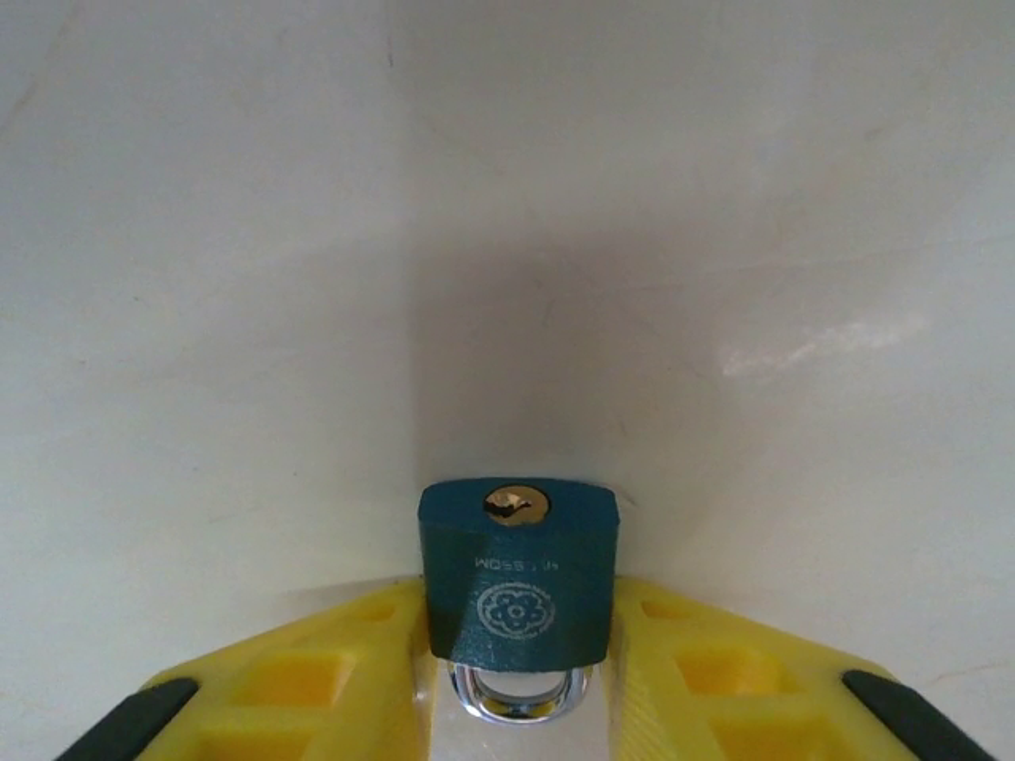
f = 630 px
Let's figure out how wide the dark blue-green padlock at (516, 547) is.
2.3 cm

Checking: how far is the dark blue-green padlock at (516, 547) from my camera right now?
7.3 cm

